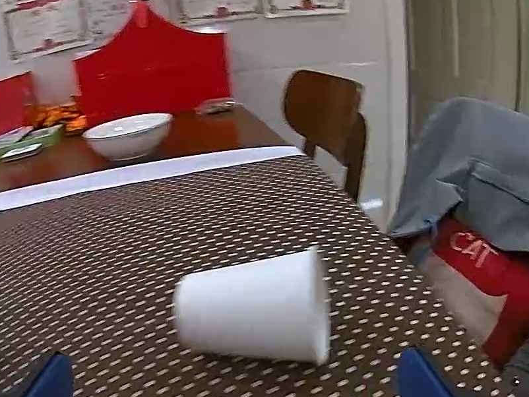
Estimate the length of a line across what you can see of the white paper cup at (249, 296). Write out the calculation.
True span ≈ 5.7 cm
Edge pixels: (245, 263), (257, 357)
Apparent span = √((257 - 245)² + (357 - 263)²) = 95 px
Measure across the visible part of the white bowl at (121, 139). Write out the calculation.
True span ≈ 14.7 cm
Edge pixels: (90, 145), (169, 130)
Apparent span = √((169 - 90)² + (145 - 130)²) = 80 px
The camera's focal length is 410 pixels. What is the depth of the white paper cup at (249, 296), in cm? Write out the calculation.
Distance from the camera = focal length · true span / apparent span = 410 · 5.7 / 95 = 24.6 cm
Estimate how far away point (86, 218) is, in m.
0.49
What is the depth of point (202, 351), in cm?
27.3
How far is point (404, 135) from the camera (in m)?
1.41
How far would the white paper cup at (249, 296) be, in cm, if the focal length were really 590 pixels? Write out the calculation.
Distance from the camera = focal length · true span / apparent span = 590 · 5.7 / 95 = 35.4 cm
